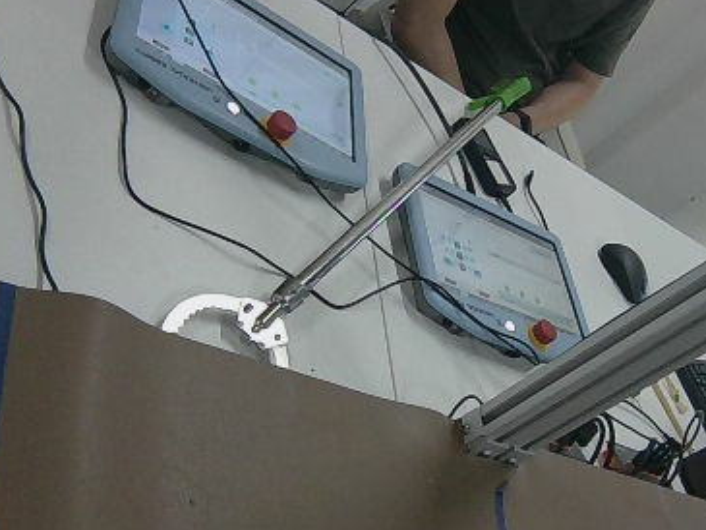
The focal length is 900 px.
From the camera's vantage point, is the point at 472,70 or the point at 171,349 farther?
the point at 472,70

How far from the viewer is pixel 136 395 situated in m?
0.55

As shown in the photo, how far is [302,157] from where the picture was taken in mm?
945

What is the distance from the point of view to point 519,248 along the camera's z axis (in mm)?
1148

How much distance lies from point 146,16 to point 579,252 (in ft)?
2.37

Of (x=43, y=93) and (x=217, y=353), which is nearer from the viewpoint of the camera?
(x=217, y=353)

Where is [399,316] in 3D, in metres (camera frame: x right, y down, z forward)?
(0.049, 0.054, 0.947)

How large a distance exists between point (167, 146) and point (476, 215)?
1.378 feet

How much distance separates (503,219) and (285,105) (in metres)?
0.34

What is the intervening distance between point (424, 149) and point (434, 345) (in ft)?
1.08

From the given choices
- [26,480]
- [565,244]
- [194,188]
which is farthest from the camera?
[565,244]

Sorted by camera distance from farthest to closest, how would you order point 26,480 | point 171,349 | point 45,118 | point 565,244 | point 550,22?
1. point 550,22
2. point 565,244
3. point 45,118
4. point 171,349
5. point 26,480

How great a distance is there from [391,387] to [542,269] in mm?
369

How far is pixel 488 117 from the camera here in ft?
3.92

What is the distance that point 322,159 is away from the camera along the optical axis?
3.165 feet

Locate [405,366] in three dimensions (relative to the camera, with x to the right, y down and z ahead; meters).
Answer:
(0.053, 0.103, 0.909)

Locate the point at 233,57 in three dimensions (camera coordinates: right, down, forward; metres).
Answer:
(-0.123, -0.216, 0.965)

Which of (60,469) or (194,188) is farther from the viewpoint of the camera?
(194,188)

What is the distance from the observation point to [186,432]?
1.837ft

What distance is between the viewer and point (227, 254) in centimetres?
83.3

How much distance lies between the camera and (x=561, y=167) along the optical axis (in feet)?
4.83

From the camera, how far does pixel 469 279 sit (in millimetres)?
1028

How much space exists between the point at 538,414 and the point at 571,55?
47.91 inches
